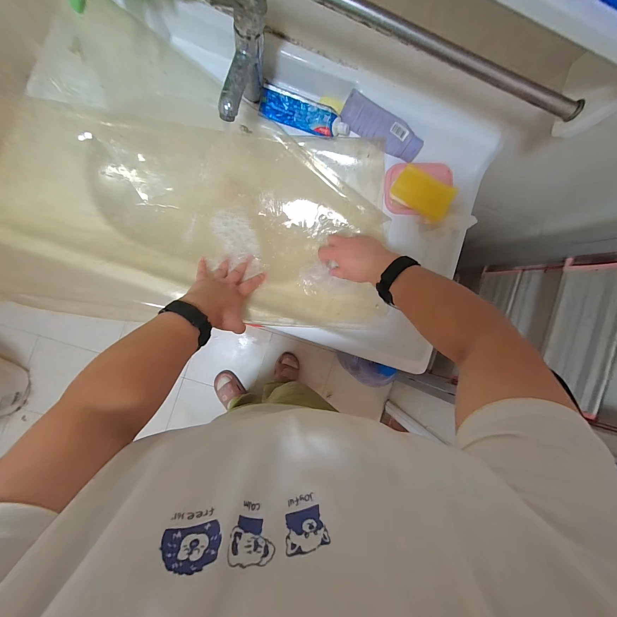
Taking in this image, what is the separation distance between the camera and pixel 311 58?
0.478 metres

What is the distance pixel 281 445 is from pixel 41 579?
0.152 meters

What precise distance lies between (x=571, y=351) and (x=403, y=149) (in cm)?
52.0

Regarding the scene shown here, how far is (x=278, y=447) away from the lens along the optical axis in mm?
241

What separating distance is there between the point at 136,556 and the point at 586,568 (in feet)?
0.733

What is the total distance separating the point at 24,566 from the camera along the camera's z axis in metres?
0.142

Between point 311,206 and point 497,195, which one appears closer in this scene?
point 311,206

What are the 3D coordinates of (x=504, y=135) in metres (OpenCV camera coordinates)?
(0.359, -0.316, 0.511)

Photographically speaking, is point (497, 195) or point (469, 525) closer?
point (469, 525)

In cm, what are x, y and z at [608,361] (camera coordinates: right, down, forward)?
(53.6, 9.6, 50.0)

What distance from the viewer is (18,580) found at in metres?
0.136

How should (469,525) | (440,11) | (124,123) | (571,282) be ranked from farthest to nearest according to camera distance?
1. (571,282)
2. (124,123)
3. (440,11)
4. (469,525)

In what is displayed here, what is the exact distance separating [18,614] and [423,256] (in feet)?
2.047

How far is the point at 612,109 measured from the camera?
12.02 inches

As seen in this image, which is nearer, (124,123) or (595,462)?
(595,462)

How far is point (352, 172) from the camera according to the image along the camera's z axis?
52.9 cm

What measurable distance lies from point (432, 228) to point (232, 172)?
1.298 ft

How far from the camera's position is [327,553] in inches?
6.66

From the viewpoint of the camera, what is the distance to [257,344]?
49.25 inches

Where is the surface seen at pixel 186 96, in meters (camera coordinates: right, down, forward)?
(-0.217, -0.379, 0.499)

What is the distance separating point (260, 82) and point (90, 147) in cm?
30.4

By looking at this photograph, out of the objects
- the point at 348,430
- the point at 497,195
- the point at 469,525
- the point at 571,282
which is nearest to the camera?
the point at 469,525

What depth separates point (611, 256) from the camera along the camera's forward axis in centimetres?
55.4
